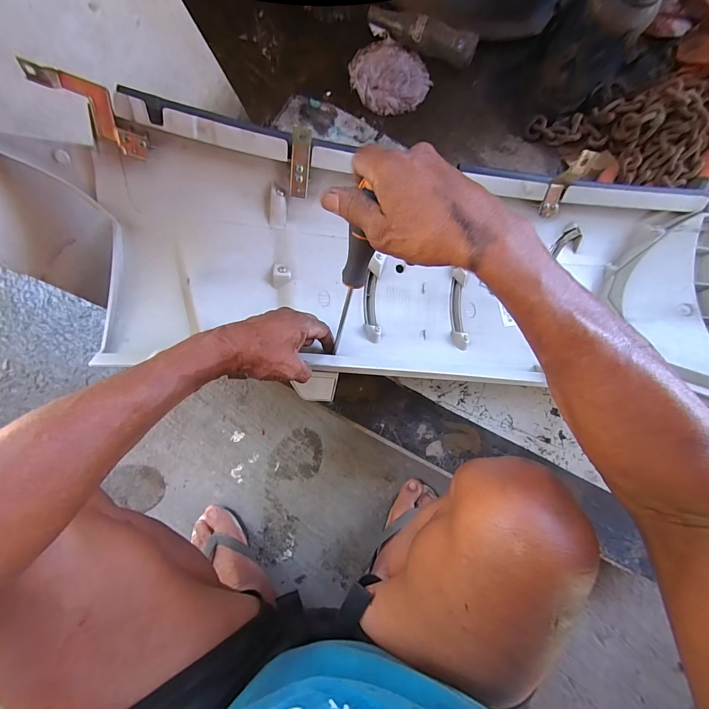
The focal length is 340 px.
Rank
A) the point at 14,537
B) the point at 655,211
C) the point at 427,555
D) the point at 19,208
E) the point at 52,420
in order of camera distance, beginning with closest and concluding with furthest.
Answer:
the point at 14,537
the point at 52,420
the point at 427,555
the point at 19,208
the point at 655,211

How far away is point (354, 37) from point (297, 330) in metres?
0.66

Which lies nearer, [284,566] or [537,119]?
[284,566]

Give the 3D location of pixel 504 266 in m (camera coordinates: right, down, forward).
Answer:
(0.096, -0.057, 0.217)

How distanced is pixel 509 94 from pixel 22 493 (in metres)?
0.90

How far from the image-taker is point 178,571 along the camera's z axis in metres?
0.33

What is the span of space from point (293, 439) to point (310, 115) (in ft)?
1.86

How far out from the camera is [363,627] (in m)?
0.36

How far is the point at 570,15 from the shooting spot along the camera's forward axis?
0.54 meters

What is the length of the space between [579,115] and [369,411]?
0.70 m

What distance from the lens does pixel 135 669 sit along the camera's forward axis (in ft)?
0.90

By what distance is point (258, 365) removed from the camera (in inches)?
13.25

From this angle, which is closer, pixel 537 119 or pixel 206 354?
pixel 206 354

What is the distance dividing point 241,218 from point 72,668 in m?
0.46

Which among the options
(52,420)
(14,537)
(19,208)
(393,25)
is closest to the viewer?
(14,537)

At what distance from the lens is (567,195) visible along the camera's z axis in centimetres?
48.7

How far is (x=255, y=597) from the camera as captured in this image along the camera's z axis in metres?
0.41

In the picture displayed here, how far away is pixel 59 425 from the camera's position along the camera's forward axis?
231 millimetres

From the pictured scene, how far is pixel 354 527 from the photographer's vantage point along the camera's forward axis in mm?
596

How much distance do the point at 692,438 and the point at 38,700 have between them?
47.7 cm

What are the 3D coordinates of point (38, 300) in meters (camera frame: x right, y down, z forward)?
(-0.545, -0.093, 0.583)

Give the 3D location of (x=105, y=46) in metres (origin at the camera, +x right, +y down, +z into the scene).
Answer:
(-0.306, -0.379, 0.415)

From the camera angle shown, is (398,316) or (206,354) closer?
(206,354)
